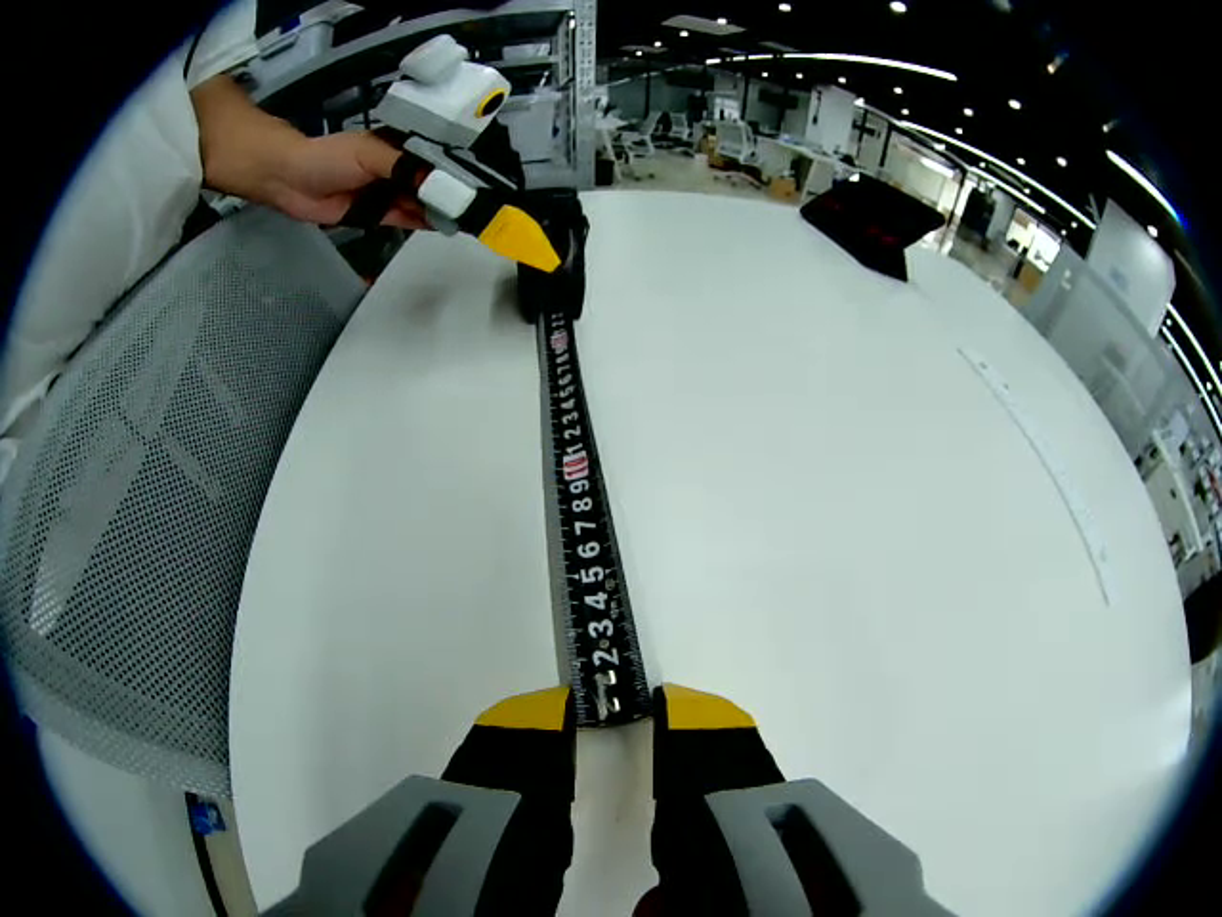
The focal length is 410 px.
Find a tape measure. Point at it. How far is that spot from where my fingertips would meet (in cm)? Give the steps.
Where the fingertips would meet: at (629, 669), depth ≈ 12.5 cm
Tape measure: at (608, 682), depth ≈ 11.3 cm
Forward = object depth − fingertip depth = 11.3 − 12.5 = -1.2 cm
Right of the fingertips ≈ -0.7 cm
Down from the fingertips ≈ -0.1 cm
Total distance = √(forward² + right² + down²) = √((-1.2)² + (-0.7)² + (-0.1)²) = 1.4 cm
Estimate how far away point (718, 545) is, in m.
0.16
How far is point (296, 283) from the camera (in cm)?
23.7
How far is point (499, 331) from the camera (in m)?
0.25
